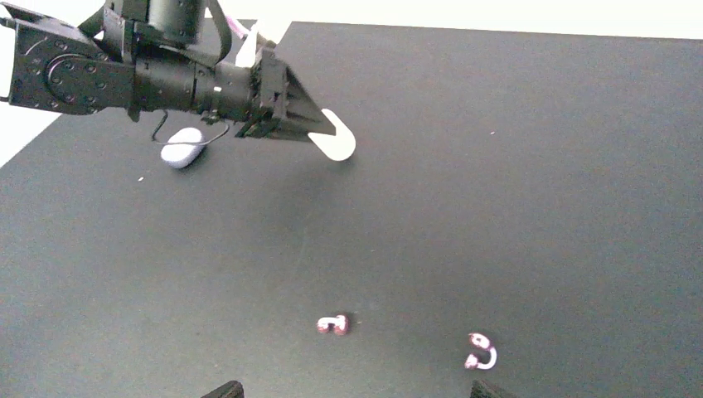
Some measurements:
**Question:** Give your best guess for how wide the charging case located at column 182, row 148 is.
**Answer:** roughly 6.2 cm

**Question:** Camera-to-charging case located at column 182, row 148 range?
**Answer:** Approximately 47.5 cm.

**Question:** Distance, the purple earbud located at column 341, row 322 to the paler earbud located at column 492, row 356?
**Answer:** 12.7 cm

